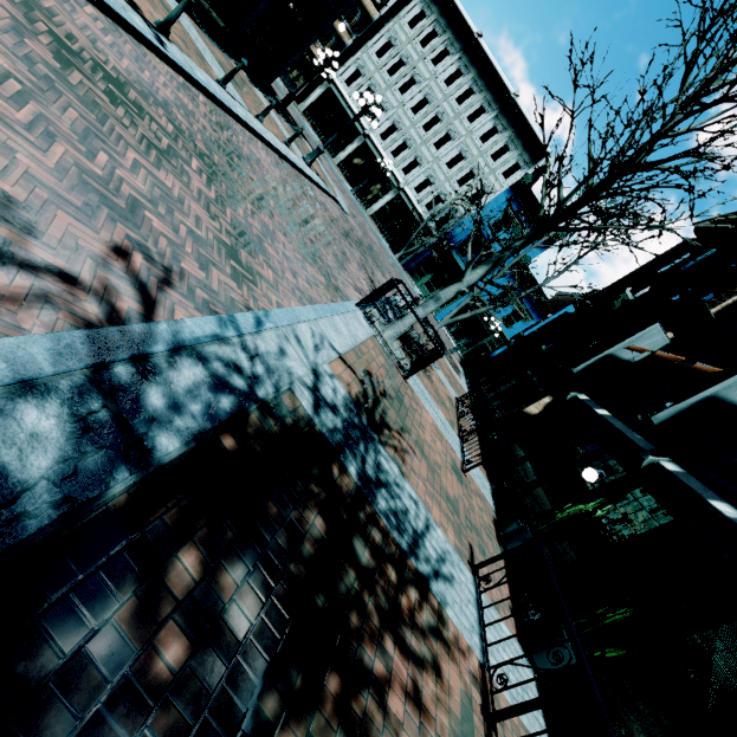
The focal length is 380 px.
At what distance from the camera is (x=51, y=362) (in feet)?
6.24

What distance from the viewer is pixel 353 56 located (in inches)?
1255

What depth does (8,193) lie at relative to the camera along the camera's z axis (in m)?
2.44

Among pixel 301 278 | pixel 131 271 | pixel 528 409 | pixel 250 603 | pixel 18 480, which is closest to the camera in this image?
pixel 18 480

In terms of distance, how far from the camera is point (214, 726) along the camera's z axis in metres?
1.67

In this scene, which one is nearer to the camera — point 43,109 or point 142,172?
point 43,109

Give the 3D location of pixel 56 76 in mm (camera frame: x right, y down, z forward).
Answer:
(-3010, -2816, 3663)

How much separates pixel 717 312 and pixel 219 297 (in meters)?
14.8

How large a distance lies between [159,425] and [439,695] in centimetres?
314

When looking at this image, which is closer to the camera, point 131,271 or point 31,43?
point 131,271

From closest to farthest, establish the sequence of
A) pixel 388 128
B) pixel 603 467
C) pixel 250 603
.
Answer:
pixel 250 603 → pixel 603 467 → pixel 388 128

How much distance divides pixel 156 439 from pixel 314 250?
7226 mm

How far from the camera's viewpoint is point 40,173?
2.78m

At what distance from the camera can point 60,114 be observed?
339 centimetres

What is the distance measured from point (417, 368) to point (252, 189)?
505 cm

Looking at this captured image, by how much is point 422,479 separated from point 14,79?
6174 millimetres

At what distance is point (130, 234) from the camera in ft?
10.7

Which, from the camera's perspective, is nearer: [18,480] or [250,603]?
[18,480]

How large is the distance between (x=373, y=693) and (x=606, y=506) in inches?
243

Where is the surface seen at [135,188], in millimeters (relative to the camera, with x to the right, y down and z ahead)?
(-2299, -1775, 3746)

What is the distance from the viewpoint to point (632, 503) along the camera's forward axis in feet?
25.3

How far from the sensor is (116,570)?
1675 mm

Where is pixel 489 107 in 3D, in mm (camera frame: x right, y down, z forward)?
(9096, -19750, 28472)
